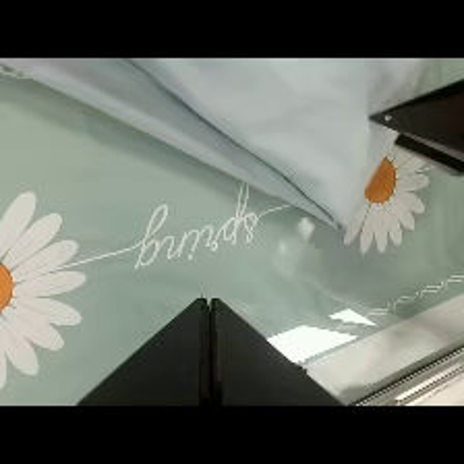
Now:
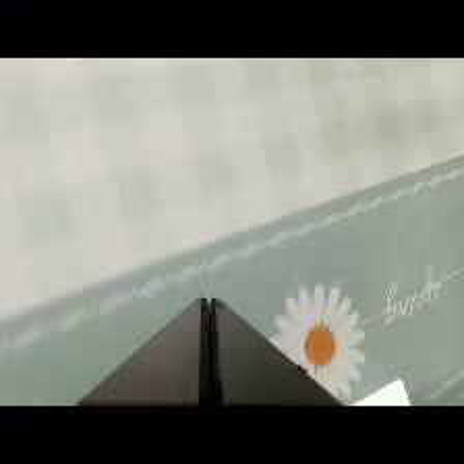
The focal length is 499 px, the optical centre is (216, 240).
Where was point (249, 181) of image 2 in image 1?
out of view
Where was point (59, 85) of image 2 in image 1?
out of view
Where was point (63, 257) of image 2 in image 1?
out of view
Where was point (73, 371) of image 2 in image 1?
[85, 141]
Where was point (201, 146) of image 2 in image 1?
out of view
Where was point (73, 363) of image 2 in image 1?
[86, 130]
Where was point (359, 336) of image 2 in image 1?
[418, 184]
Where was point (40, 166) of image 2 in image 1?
out of view
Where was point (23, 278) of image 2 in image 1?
out of view
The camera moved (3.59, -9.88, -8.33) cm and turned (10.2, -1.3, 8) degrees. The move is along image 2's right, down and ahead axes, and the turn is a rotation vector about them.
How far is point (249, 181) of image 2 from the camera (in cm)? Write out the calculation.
Same point in image 1: out of view, so can't triangulate
Depth: about 47.7 cm
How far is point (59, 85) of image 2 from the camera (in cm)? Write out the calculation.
Same point in image 1: out of view, so can't triangulate
Depth: about 39.6 cm
